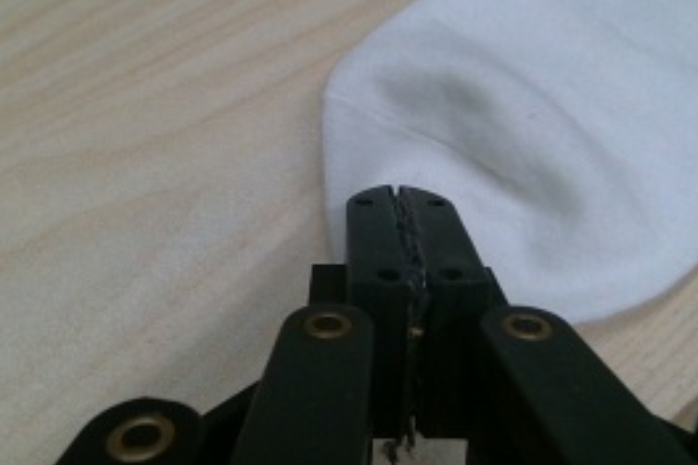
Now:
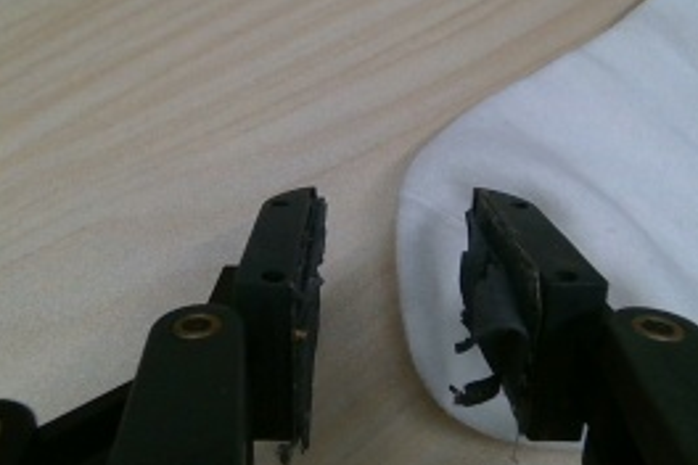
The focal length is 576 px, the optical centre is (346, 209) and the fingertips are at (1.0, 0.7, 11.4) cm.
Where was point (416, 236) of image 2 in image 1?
[341, 135]
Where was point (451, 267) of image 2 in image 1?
[377, 165]
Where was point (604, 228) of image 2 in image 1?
[526, 115]
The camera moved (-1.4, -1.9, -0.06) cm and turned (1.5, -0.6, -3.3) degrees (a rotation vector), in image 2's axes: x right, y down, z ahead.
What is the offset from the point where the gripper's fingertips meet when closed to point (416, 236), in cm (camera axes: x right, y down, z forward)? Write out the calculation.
Same point in image 1: (341, 135)
Lens distortion: small
With the camera's turn undone = (341, 135) rotated by (-1.5, 0.6, 3.3) degrees = (351, 150)
Parallax in y = 150 - 236 = -86 px
Pixels from centre = 150 - 209 = -59 px
Depth = (focal length * move down - pixels from centre * move ahead) / parallax = (576 * (-1.9) - (-59) * (-0.06)) / (-86) = (-1094.4 - 3.54) / (-86) = -1097.94 / (-86) = 12.8 cm
Right of the camera = (x - centre x) * depth / focal length = (416 - 346) * 12.8 / 576 = 1.6 cm
Down from the camera = (y - centre y) * depth / focal length = (236 - 209) * 12.8 / 576 = 0.6 cm
Offset = (right, down, depth) - fingertips = (1.6, 0.6, 12.8) - (1.0, 0.7, 11.4) = (0.6, -0.1, 1.4) cm
If I closed now, would that point be between the fingertips? maybe
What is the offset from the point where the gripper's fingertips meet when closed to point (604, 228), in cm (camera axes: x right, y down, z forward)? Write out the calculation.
Same point in image 1: (526, 115)
Lens distortion: small
With the camera's turn undone = (526, 115) rotated by (-1.5, 0.6, 3.3) degrees = (537, 141)
Parallax in y = 141 - 228 = -87 px
Pixels from centre = 141 - 209 = -68 px
Depth = (focal length * move down - pixels from centre * move ahead) / parallax = (576 * (-1.9) - (-68) * (-0.06)) / (-87) = (-1094.4 - 4.08) / (-87) = -1098.48 / (-87) = 12.6 cm
Right of the camera = (x - centre x) * depth / focal length = (604 - 346) * 12.6 / 576 = 5.6 cm
Down from the camera = (y - centre y) * depth / focal length = (228 - 209) * 12.6 / 576 = 0.4 cm
Offset = (right, down, depth) - fingertips = (5.6, 0.4, 12.6) - (1.0, 0.7, 11.4) = (4.6, -0.3, 1.2) cm
If I closed now, would that point be between the fingertips? maybe
